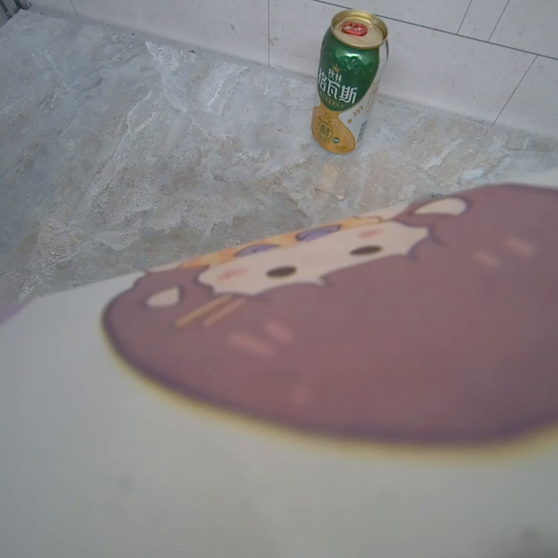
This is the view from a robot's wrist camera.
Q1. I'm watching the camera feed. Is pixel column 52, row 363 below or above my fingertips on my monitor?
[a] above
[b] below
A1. [a]

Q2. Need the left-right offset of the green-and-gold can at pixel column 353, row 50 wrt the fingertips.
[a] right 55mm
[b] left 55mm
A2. [a]

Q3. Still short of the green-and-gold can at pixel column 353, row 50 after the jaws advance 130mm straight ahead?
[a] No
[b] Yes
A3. [b]

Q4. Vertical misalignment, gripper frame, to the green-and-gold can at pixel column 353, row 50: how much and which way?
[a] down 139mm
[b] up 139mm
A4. [b]

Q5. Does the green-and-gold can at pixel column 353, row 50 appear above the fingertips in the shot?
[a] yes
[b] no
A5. [a]

